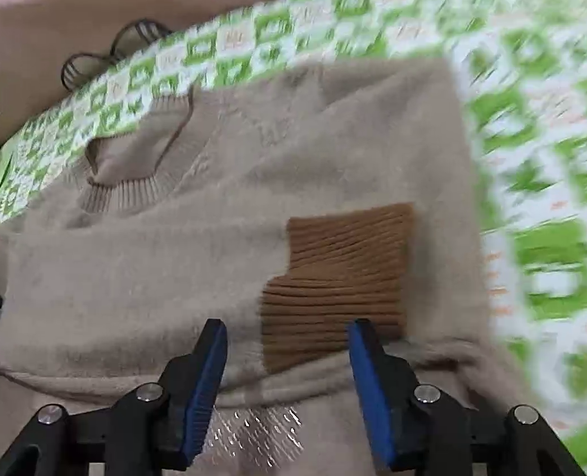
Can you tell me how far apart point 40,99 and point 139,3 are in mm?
262

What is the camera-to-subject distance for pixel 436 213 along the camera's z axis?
0.15 meters

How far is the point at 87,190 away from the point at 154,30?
226 millimetres

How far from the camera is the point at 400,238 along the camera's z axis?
0.14m

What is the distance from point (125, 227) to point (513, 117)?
26.2 cm

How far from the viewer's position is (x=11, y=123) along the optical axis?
0.46m

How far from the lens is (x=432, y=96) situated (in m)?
0.18

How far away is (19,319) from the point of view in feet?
0.75

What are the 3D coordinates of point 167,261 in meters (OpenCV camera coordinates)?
(-0.076, 0.014, 0.201)

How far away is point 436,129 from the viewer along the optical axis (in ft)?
0.56

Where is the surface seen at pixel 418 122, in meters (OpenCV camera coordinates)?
(0.069, -0.065, 0.178)

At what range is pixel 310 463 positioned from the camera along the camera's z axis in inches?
4.88

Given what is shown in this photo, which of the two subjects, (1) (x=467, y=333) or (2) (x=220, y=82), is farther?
(2) (x=220, y=82)

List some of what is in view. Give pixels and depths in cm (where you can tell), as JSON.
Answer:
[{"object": "brown ribbed cuff", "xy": [341, 279]}, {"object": "sweater", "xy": [234, 217], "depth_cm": 20.5}]

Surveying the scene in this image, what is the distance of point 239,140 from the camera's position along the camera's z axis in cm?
23.4

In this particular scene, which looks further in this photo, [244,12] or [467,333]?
[244,12]

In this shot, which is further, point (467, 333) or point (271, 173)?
point (271, 173)

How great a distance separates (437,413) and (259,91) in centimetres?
23.7
